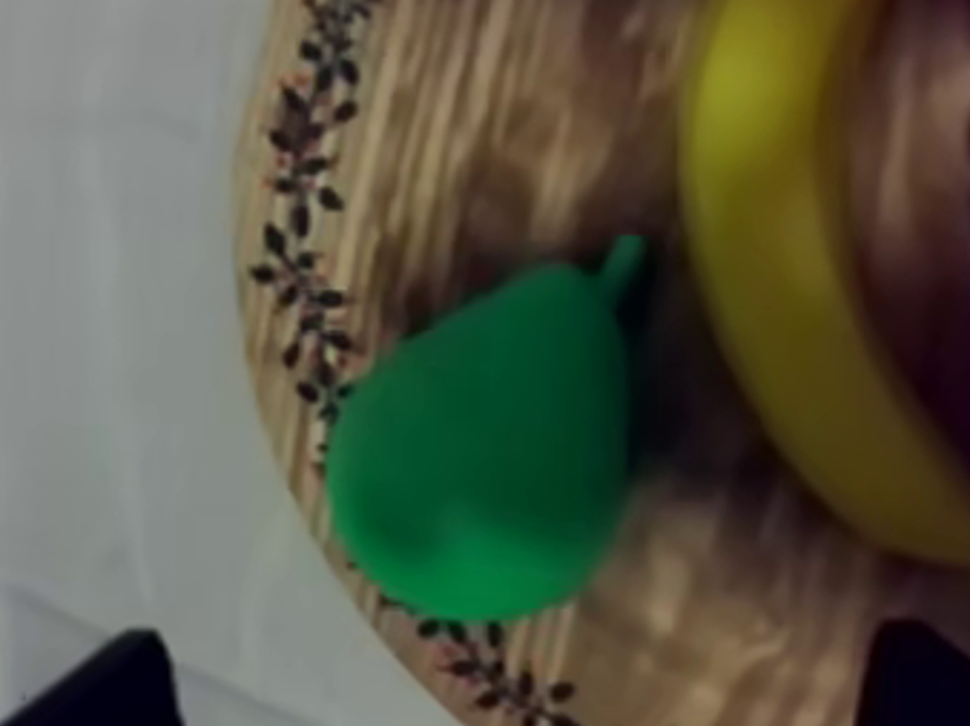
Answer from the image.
With x set to the yellow banana's center column, would img[:, :x] contain the green toy pear's center? Answer in JSON. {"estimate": "yes"}
If y counts upward from the bottom of the image, does min(y of the yellow banana, y of the green toy pear) equal the y of the yellow banana? Answer in JSON. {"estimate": "no"}
Does nudging the yellow banana toward the left edge of the picture mean closing in on the green toy pear sideways? Answer in JSON. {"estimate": "yes"}
